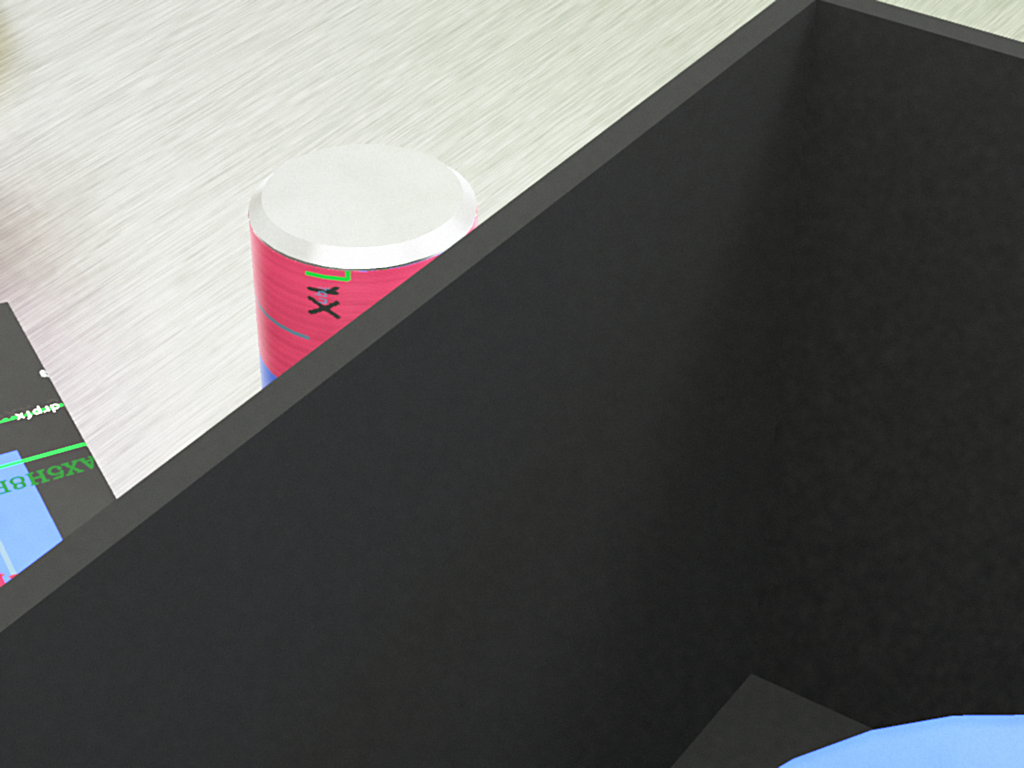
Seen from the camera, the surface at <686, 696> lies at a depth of 23.7 inches.
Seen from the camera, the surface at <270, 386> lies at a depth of 15.2 inches.
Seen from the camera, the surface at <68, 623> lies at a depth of 13.7 inches.
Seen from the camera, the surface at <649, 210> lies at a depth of 18.7 inches.
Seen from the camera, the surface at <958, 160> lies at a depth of 20.2 inches.
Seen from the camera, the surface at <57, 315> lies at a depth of 31.3 inches.
